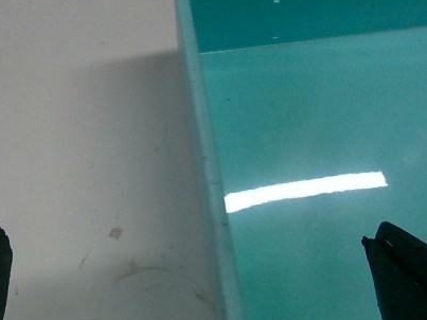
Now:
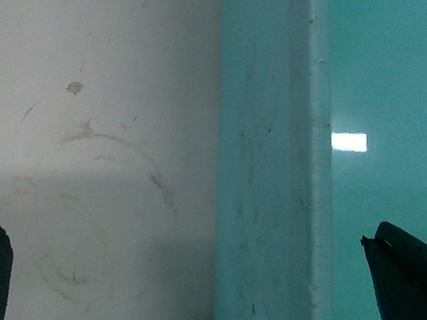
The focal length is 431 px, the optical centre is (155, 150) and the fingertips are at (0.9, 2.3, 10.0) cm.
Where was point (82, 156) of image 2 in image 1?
[134, 290]
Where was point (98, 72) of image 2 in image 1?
[131, 215]
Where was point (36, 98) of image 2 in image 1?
[86, 249]
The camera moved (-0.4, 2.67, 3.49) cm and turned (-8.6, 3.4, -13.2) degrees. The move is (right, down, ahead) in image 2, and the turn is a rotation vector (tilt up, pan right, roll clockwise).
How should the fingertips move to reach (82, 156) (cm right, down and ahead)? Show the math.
Same point in image 1: (134, 290)
Lens distortion: small
Without the rotation = (134, 290) rotated by (8.6, -3.4, 13.2) degrees = (86, 211)
Shift in y = 211 - 156 = 55 px
Pixels from centre = 211 - 150 = 61 px
Depth = (focal length * move down - pixels from centre * move ahead) / shift = (431 * 2.67 - 61 * 3.49) / 55 = (1150.77 - 212.89) / 55 = 937.88 / 55 = 17.1 cm
Right of the camera = (x - centre x) * depth / focal length = (82 - 155) * 17.1 / 431 = -2.9 cm
Down from the camera = (y - centre y) * depth / focal length = (156 - 150) * 17.1 / 431 = 0.2 cm
Offset = (right, down, depth) - fingertips = (-2.9, 0.2, 17.1) - (0.9, 2.3, 10.0) = (-3.8, -2.1, 7.1) cm
Would closing now pinch that exact spot? no
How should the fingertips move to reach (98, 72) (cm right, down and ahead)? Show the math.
Same point in image 1: (131, 215)
Lens distortion: small
Without the rotation = (131, 215) rotated by (8.6, -3.4, 13.2) degrees = (99, 140)
Shift in y = 140 - 72 = 68 px
Pixels from centre = 140 - 150 = -10 px
Depth = (focal length * move down - pixels from centre * move ahead) / shift = (431 * 2.67 - (-10) * 3.49) / 68 = (1150.77 - (-34.9)) / 68 = 1185.67 / 68 = 17.4 cm
Right of the camera = (x - centre x) * depth / focal length = (98 - 155) * 17.4 / 431 = -2.3 cm
Down from the camera = (y - centre y) * depth / focal length = (72 - 150) * 17.4 / 431 = -3.1 cm
Offset = (right, down, depth) - fingertips = (-2.3, -3.1, 17.4) - (0.9, 2.3, 10.0) = (-3.2, -5.4, 7.4) cm
Would closing now pinch that exact spot? no
